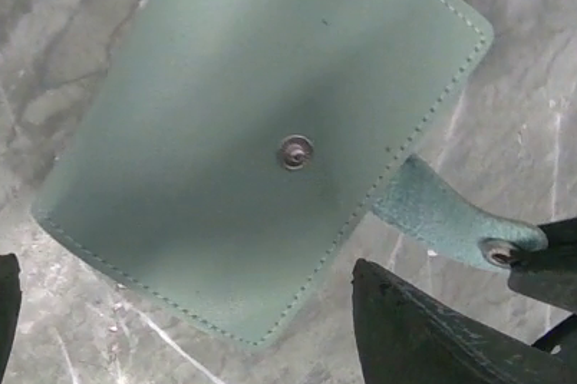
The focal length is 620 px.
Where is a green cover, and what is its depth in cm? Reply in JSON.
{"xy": [302, 36], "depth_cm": 14.8}
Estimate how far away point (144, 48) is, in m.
0.155
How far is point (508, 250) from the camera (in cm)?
14.5
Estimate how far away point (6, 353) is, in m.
0.140
